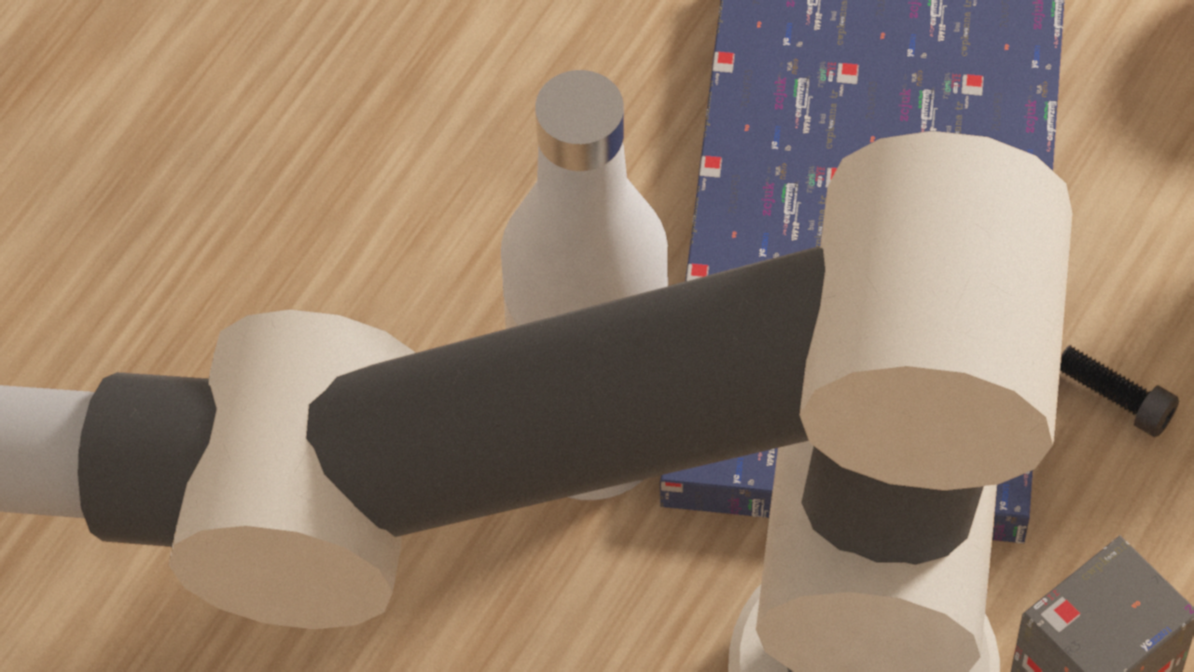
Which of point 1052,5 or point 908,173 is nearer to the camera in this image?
point 908,173

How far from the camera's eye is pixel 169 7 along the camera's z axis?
5.037 feet

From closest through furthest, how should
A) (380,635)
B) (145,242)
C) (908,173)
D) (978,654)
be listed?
(908,173), (978,654), (380,635), (145,242)

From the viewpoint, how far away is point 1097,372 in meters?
1.425

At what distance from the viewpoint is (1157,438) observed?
142.7 centimetres

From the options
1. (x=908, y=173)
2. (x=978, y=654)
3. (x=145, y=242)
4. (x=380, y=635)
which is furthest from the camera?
(x=145, y=242)

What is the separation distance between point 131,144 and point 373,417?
34.4cm

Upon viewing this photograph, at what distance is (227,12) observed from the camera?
60.38 inches

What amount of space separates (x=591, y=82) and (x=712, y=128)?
0.798 feet

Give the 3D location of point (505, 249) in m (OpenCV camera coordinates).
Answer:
(-0.033, -0.031, 1.307)

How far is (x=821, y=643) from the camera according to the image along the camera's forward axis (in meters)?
1.239

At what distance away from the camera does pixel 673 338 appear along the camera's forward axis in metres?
1.138

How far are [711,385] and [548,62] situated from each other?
16.29 inches

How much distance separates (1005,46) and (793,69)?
8.8cm

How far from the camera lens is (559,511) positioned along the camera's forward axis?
141.4 cm

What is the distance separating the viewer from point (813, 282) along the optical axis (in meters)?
1.115

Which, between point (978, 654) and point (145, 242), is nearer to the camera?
point (978, 654)

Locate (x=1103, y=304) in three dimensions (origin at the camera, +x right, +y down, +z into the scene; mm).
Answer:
(203, -12, 1457)

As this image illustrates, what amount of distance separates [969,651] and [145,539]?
0.930 ft

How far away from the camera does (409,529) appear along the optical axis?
47.92 inches

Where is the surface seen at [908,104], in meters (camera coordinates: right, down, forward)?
(0.126, -0.094, 1.479)

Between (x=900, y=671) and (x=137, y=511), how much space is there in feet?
0.873

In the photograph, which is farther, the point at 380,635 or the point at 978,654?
the point at 380,635
